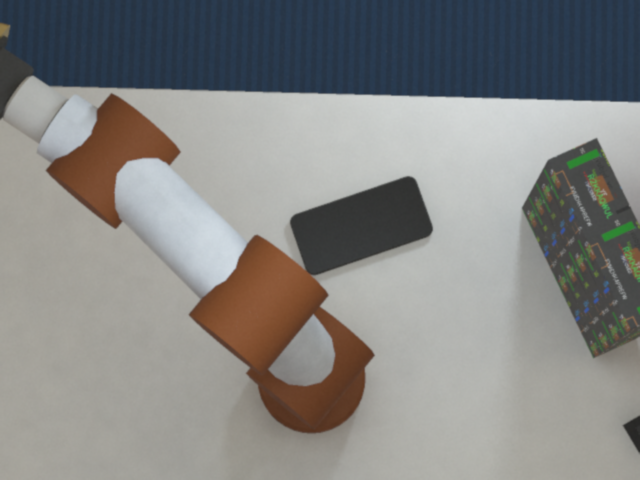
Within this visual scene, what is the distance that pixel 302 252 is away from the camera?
245.1 cm

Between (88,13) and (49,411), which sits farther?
(88,13)

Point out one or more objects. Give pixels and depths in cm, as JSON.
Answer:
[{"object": "box", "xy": [589, 244], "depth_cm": 215.9}]

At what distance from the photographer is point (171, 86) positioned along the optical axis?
3210 mm

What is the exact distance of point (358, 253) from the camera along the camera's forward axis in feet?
8.041

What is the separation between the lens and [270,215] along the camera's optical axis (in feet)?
8.093

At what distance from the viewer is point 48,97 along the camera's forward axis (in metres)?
2.126

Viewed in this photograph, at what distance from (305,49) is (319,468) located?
0.975 metres

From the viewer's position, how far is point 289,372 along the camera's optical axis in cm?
215.4

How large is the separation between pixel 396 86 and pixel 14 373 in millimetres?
987

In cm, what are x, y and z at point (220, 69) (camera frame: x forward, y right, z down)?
(321.4, -15.4, -26.3)

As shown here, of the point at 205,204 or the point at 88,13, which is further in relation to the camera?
the point at 88,13

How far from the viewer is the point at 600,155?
217.3 cm

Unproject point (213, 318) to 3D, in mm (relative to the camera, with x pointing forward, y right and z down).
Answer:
(2023, -103, 76)

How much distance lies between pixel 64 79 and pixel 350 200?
889 millimetres

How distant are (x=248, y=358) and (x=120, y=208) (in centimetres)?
21.5

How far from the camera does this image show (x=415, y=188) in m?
2.463

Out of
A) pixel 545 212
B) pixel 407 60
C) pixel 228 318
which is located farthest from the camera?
pixel 407 60
